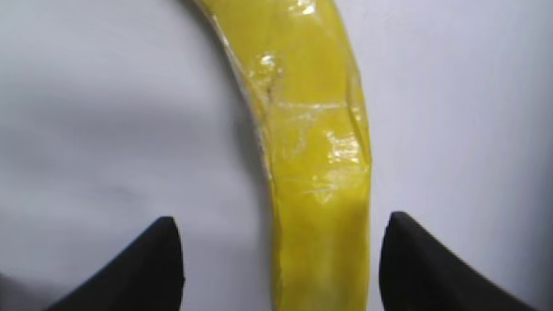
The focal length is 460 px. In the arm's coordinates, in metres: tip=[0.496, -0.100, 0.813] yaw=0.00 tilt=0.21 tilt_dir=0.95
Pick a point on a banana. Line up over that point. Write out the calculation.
Banana: pixel (310, 139)
Where the gripper would land: (282, 245)
Offset right in the picture: about 0.007 m
Offset up in the picture: about 0.030 m
Picture right, in the arm's axes = (cos(yaw), sin(yaw)) = (cos(0.00), sin(0.00)) = (1.000, 0.000)
Picture up, in the arm's axes = (-sin(yaw), cos(yaw)) = (0.000, 1.000)
Move = offset right * picture right + offset up * picture up = 0.007 * (1.000, 0.000) + 0.030 * (0.000, 1.000) = (0.007, 0.030) m
Goal = tip + move = (0.496, -0.100) + (0.007, 0.030) = (0.503, -0.070) m
Length of the move = sqrt(0.007^2 + 0.030^2) = 0.031 m
Already lined up (within 0.02 m)? 0.031 >= 0.02, so no
